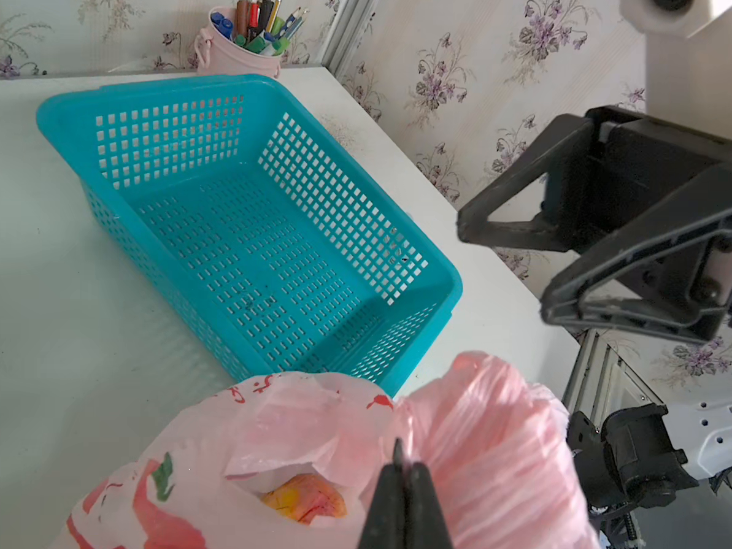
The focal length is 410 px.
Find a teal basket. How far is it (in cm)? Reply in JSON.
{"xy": [288, 261], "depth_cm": 49.1}
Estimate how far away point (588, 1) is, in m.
0.641
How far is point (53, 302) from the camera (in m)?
0.340
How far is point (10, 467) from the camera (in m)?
0.272
